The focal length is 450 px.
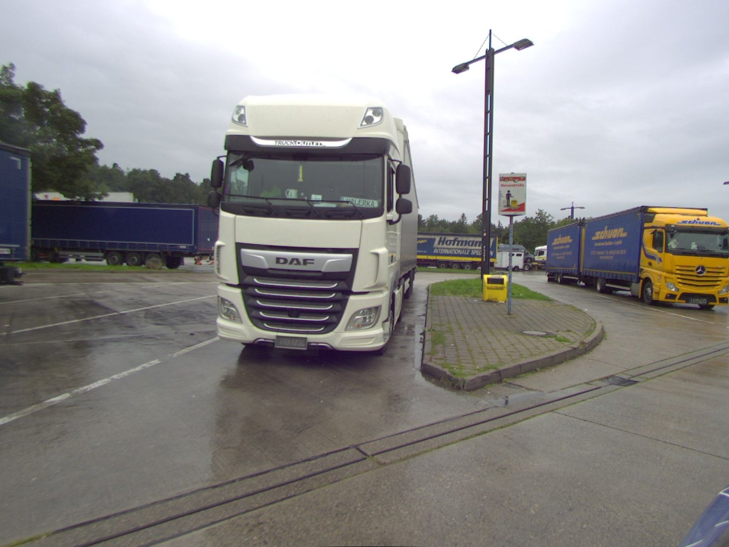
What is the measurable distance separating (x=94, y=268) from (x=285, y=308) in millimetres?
21088

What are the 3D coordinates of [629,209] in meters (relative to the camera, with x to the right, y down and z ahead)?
(12.38, -2.86, 20.91)

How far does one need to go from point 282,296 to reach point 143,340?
9.58ft

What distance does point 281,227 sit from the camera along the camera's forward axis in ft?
20.4

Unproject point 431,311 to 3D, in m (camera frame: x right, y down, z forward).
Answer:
(1.70, 0.93, 11.55)

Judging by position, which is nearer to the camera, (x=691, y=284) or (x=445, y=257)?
(x=691, y=284)

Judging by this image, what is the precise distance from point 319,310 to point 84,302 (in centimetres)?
869

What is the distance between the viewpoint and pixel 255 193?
624cm

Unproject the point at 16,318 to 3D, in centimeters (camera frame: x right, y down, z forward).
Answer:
(-691, 86, 908)

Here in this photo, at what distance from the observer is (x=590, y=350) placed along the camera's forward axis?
26.5 ft

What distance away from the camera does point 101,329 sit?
8.41 meters

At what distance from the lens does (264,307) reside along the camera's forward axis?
634 cm

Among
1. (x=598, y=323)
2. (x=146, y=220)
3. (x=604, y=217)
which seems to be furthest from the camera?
(x=146, y=220)

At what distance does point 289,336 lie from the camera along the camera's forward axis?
20.4 ft

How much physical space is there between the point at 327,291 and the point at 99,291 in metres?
11.2

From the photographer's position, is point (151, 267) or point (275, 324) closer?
point (275, 324)

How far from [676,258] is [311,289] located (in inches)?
652

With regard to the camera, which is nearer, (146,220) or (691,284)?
(691,284)

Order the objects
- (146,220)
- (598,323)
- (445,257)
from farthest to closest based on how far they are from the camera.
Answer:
1. (445,257)
2. (146,220)
3. (598,323)

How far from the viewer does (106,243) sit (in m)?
28.2

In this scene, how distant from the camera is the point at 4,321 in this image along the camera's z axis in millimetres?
8749

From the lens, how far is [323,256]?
6113 millimetres

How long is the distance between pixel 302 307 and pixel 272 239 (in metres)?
0.99
